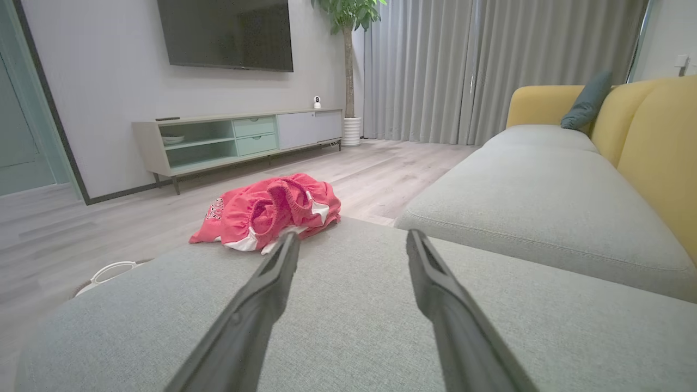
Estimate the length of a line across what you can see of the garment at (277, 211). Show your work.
True size ~ 27.8 cm
Endpoints: (189, 241), (334, 193)
Apparent size = sqrt((334 - 189)**2 + (241 - 193)**2) = 153 px
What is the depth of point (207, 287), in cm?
34.3
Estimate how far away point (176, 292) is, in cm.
33.9
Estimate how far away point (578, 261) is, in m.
0.468
